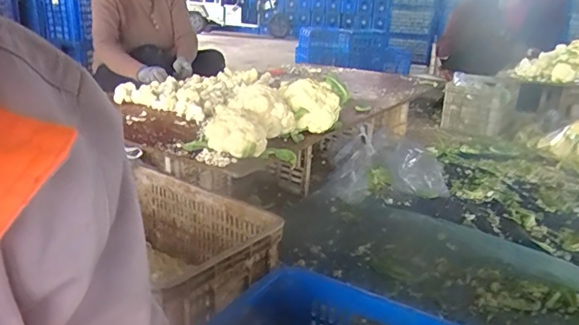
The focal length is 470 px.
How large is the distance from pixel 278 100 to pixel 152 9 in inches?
51.48

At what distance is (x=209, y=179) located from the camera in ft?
5.158

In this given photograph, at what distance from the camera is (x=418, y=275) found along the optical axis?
140.4cm

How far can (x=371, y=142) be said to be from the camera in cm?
221.4

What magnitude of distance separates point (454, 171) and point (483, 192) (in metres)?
0.380

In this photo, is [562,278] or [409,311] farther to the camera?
[562,278]

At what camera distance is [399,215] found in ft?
5.724

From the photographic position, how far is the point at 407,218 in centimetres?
172.4

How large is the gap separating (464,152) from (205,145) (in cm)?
181.4

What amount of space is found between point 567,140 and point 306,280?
196.2 cm

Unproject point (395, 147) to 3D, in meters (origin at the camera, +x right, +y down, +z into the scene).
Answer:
(0.471, -0.066, 2.075)

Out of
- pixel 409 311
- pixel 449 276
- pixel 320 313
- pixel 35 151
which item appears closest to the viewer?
pixel 35 151

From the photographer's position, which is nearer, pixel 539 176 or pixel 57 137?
pixel 57 137

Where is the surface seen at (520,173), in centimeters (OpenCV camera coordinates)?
(110.7, 5.2, 224.4)

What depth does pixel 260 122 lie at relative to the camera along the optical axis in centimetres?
124.9

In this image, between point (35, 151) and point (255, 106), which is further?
point (255, 106)

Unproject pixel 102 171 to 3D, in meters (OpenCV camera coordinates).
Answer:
(-0.091, 0.004, 0.227)

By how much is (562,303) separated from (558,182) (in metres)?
1.067

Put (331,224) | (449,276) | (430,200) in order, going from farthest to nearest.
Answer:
(430,200), (331,224), (449,276)

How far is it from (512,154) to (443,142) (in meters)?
0.397

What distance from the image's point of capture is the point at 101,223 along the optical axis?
0.215m

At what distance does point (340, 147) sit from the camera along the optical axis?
2.305 m

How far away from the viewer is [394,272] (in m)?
1.384
